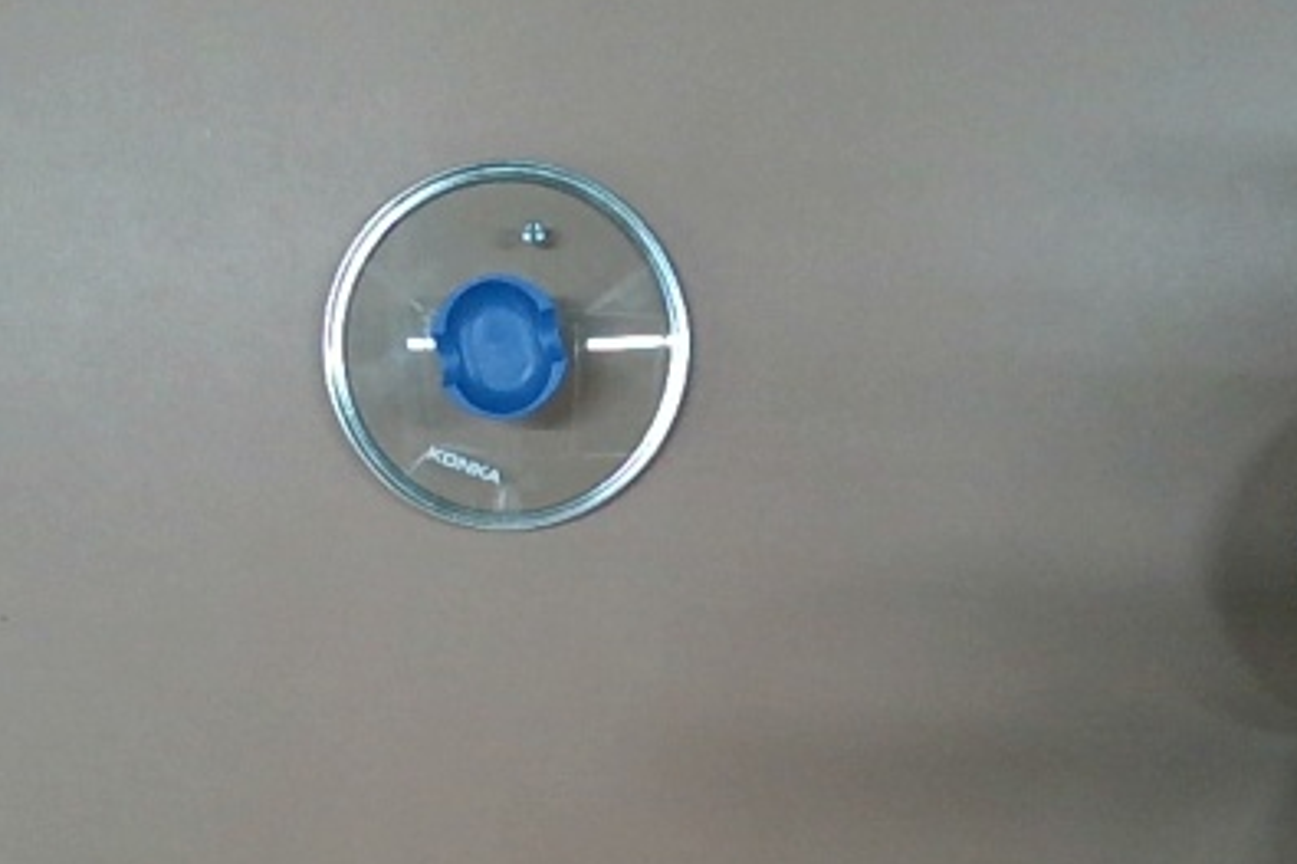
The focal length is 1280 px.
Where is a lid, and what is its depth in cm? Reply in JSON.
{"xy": [504, 310], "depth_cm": 55.1}
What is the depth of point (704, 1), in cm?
58.0
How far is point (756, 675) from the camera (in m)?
0.630
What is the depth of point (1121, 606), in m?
0.618
